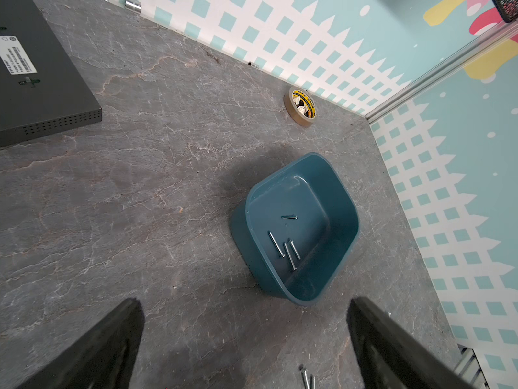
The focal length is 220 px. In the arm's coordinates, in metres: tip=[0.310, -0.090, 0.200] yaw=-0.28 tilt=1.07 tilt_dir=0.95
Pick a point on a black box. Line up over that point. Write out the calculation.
Black box: pixel (1, 52)
Going straight down, the gripper lands at: (154, 314)
Gap right in the picture ≈ -0.197 m
Gap up in the picture ≈ 0.219 m
Picture right, in the arm's axes = (cos(yaw), sin(yaw)) = (cos(-0.28), sin(-0.28)) = (0.961, -0.276)
Picture up, in the arm's axes = (-sin(yaw), cos(yaw)) = (0.276, 0.961)
Move = gap right · picture right + gap up · picture up = -0.197 · (0.961, -0.276) + 0.219 · (0.276, 0.961) = (-0.129, 0.265) m
Target = tip + move = (0.310, -0.090) + (-0.129, 0.265) = (0.181, 0.175) m
Length of the move = √((-0.129)² + 0.265²) = 0.295 m
Lined up before the move (within 0.02 m)? 0.295 ≥ 0.02, so no
